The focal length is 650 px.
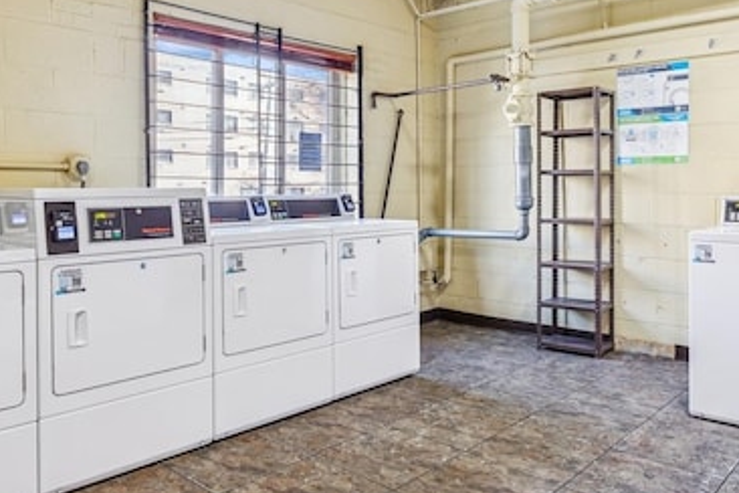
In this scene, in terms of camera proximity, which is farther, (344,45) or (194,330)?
(344,45)

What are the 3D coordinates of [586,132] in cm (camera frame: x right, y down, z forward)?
(152, -80, 438)

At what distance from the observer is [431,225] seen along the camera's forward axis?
5555 mm

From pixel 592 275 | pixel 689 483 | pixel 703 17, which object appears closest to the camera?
pixel 689 483

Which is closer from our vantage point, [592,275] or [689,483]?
[689,483]

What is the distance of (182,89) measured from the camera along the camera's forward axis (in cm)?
396

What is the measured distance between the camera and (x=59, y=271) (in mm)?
2614

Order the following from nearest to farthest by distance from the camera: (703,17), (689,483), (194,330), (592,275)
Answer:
(689,483) < (194,330) < (703,17) < (592,275)

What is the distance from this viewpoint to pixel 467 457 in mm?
2858

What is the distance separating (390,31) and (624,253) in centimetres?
251

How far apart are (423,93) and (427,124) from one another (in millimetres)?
271

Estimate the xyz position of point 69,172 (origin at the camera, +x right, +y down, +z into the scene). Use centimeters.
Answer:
(-155, -39, 347)

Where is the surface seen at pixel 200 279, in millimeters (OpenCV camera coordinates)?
(-761, 146, 3031)

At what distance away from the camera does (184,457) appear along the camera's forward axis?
2.99 m

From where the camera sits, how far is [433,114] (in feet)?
18.1

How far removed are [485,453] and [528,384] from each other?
1.04m

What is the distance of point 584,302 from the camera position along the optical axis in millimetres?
4614

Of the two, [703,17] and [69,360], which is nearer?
[69,360]

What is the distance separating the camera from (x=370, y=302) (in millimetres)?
3842

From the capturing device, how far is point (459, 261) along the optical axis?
5.54 m

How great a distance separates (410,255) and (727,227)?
6.06 ft

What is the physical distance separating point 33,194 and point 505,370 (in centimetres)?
284

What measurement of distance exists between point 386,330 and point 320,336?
0.54 metres
